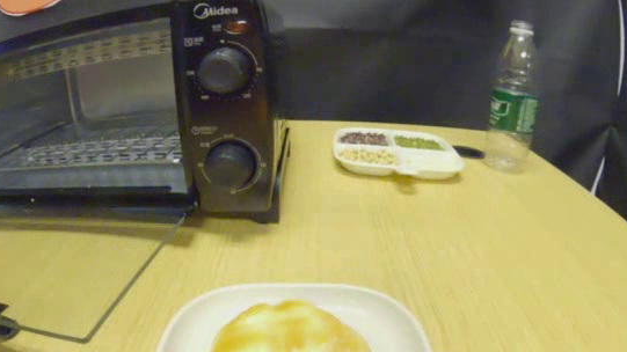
Which is more close to camera, the white plate near <407, 327> or the spot at <416, 239>?
Answer:
the white plate near <407, 327>
Report the depth value at the black electric oven near <110, 112>. Answer in inches.
Answer:
18.5 inches
From where the camera sits, does the divided snack dish near <399, 152> lie nearer than the spot at <211, 117>? Return a boolean.
Answer:
false
Compare the spot at <478, 240> with the spot at <398, 306>: which one is closer to the camera?
Answer:
the spot at <398, 306>
